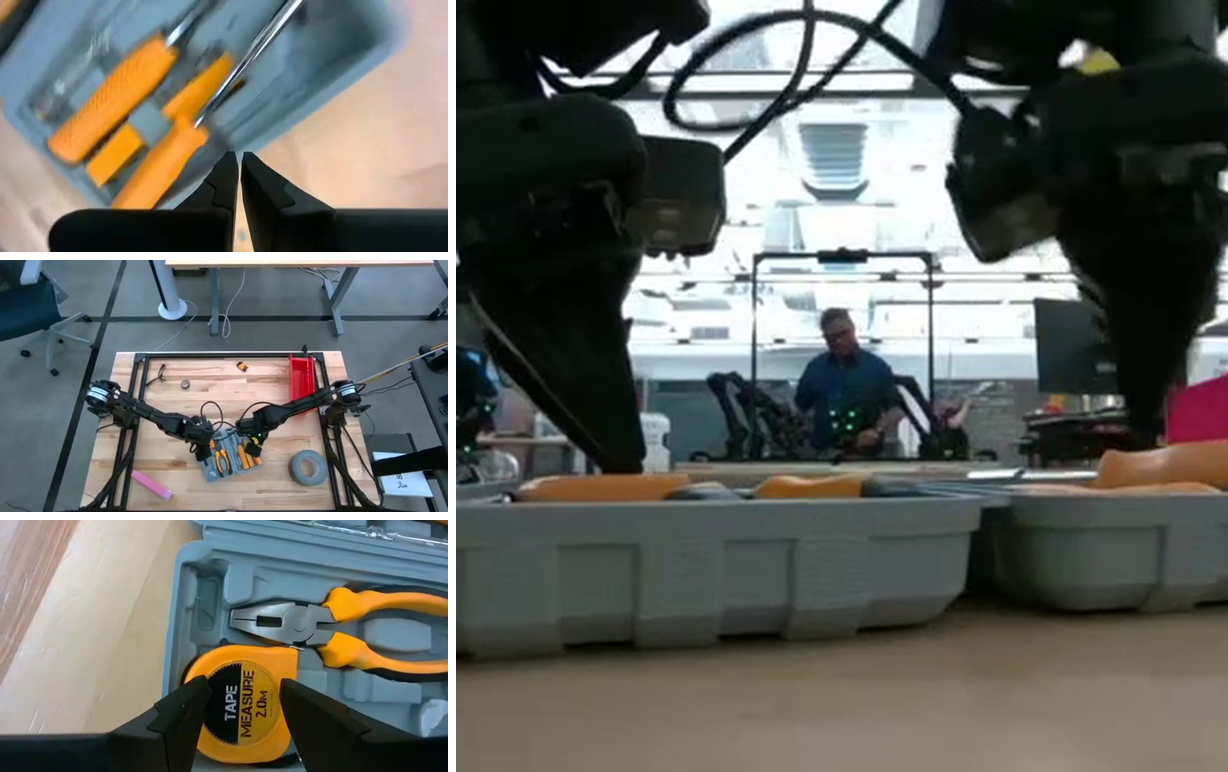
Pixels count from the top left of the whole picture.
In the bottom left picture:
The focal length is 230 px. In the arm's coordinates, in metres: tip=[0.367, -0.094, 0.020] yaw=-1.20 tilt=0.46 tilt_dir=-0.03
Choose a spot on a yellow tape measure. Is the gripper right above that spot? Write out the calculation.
Yellow tape measure: at (240, 729)
Spot straight below the gripper: (246, 687)
Gap right in the image ≈ -0.005 m
Gap up in the image ≈ -0.018 m
Image right, in the arm's axes = (cos(yaw), sin(yaw)) = (cos(-1.20), sin(-1.20)) = (0.362, -0.932)
Image up, in the arm's axes = (-sin(yaw), cos(yaw)) = (0.932, 0.362)
Move = gap right × image right + gap up × image up = -0.005 × (0.362, -0.932) + (-0.018) × (0.932, 0.362) = (-0.019, -0.002) m
Target = tip + move = (0.367, -0.094) + (-0.019, -0.002) = (0.348, -0.096) m
Length of the move = √((-0.019)² + (-0.002)²) = 0.019 m
Lined up (within 0.02 m)? 0.019 < 0.02, so yes
